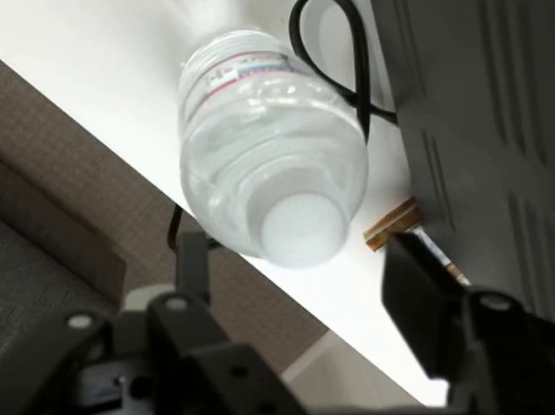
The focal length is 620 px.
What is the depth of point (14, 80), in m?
1.103
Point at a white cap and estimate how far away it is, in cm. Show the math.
Pixel: (304, 224)
Opposite edges: (260, 230), (347, 230)
Size in pixels = 347 - 260 = 87 px
Physical size ≈ 2.7 cm
Distance from the camera = focal length * physical size / size in pixels = 620 * 2.7 / 87 = 19.2 cm
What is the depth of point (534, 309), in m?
0.237
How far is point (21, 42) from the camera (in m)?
0.333
